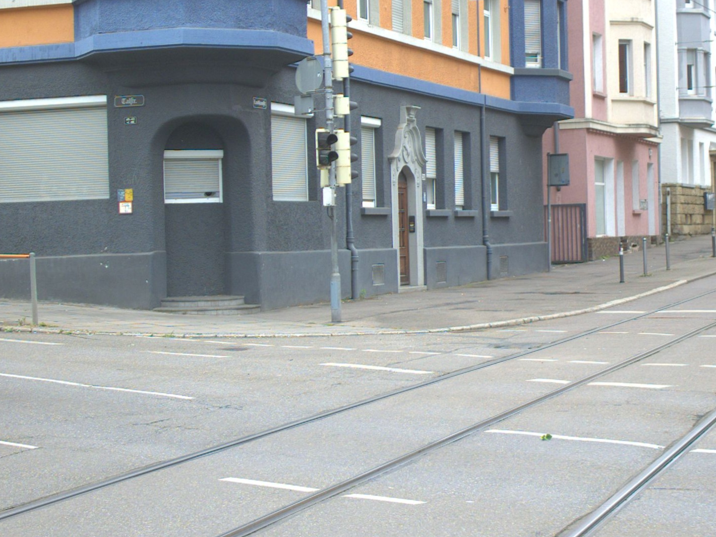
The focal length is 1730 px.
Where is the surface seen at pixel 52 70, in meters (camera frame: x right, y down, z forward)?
(-5.13, -3.30, 28.92)

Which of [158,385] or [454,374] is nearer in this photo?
[158,385]

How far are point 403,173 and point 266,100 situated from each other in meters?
6.69

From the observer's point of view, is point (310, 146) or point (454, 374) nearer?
point (454, 374)

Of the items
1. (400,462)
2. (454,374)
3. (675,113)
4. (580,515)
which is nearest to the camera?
(580,515)

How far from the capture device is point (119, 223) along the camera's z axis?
2853cm

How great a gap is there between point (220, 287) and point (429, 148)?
28.3 feet

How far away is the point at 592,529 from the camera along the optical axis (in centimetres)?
905

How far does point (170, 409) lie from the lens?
14269 mm

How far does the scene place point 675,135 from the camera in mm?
59478

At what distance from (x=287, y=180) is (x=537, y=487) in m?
20.1

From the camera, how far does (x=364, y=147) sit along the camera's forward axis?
1293 inches

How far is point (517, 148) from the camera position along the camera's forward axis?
42869mm

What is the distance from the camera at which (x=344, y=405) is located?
49.4ft

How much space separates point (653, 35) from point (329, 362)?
37106 millimetres

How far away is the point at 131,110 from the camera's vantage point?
28389 millimetres

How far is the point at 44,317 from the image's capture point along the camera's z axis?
2580 cm

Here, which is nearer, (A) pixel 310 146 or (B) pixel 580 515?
(B) pixel 580 515

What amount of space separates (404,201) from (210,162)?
6.82m

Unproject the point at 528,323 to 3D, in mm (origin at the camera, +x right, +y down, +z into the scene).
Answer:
(2629, 845, 26713)

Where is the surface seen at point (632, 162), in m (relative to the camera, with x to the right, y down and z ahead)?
(8.67, -3.33, 54.71)

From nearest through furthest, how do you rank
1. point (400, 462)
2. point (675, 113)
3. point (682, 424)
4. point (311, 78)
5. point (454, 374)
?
point (400, 462) < point (682, 424) < point (454, 374) < point (311, 78) < point (675, 113)

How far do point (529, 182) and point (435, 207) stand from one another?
276 inches
